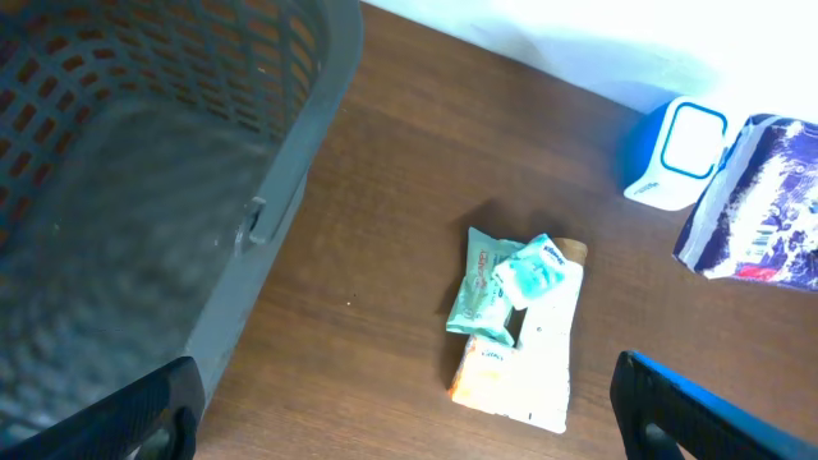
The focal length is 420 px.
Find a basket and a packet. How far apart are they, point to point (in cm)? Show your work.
Basket: at (171, 95), depth ≈ 43.9 cm
Packet: at (481, 311), depth ≈ 46.0 cm
Difference across the image ≈ 40.7 cm
Depth difference = 46.0 - 43.9 = 2.1 cm
Total distance = sqrt(difference across the image^2 + depth difference^2) = sqrt(40.7^2 + 2.1^2) = 40.8 cm
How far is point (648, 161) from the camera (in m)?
0.519
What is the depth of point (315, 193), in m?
0.493
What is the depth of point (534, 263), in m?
0.448
